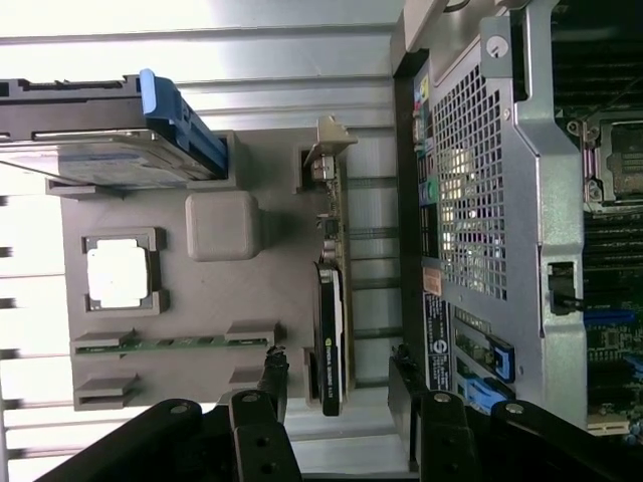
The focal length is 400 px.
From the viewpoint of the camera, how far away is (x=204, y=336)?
30.5cm

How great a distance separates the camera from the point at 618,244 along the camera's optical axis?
29.6cm

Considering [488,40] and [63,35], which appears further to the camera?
[63,35]

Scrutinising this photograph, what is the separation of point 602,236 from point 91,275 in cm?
38.0

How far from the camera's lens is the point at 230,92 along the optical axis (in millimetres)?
306

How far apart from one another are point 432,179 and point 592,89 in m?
0.149

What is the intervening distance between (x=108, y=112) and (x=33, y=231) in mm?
214

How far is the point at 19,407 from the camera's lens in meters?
0.312

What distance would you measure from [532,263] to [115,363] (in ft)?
0.973

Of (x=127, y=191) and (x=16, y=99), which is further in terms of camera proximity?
(x=127, y=191)

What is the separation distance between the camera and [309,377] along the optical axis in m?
0.276

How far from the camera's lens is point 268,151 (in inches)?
11.97

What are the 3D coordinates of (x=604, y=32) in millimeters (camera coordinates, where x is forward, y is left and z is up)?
(285, -206, 155)

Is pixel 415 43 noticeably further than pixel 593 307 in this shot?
No

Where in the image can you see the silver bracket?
[332, 152]

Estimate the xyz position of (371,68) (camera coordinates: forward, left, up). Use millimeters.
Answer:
(307, -39, 138)

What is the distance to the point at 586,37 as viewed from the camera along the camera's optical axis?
0.946 feet

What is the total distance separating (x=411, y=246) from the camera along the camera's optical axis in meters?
0.294

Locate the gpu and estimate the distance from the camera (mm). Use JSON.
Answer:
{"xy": [330, 300], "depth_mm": 230}
